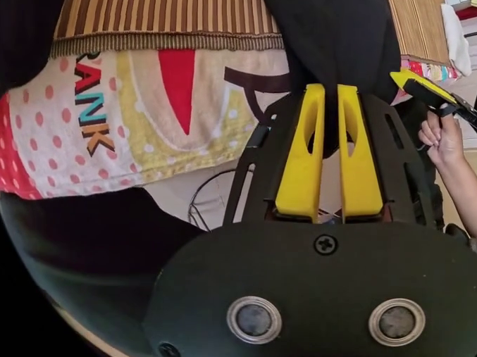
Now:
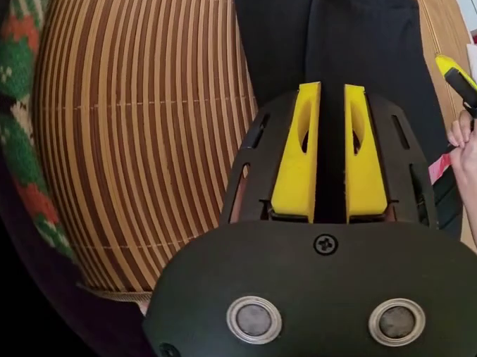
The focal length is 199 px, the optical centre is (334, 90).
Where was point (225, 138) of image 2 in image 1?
out of view
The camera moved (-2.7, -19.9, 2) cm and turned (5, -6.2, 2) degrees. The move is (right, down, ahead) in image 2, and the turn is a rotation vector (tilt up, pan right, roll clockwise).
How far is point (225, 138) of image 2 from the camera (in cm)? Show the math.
Match in image 1: out of view, so can't triangulate
Depth by eye ≈ 16.3 cm
